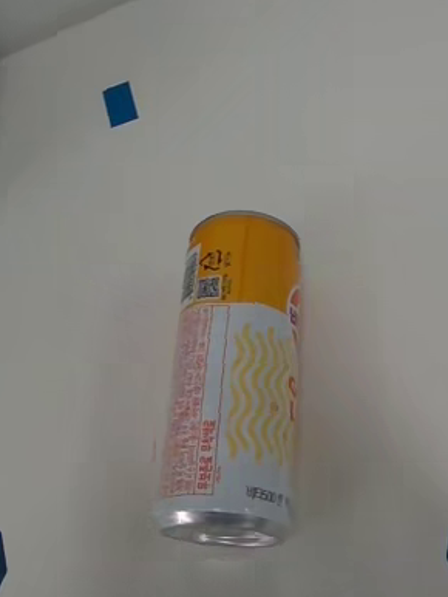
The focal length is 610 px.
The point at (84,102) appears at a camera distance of 0.42 m.
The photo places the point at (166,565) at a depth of 0.24 m.
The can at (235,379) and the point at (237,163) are 0.17 m apart.
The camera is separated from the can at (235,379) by 0.23 m.
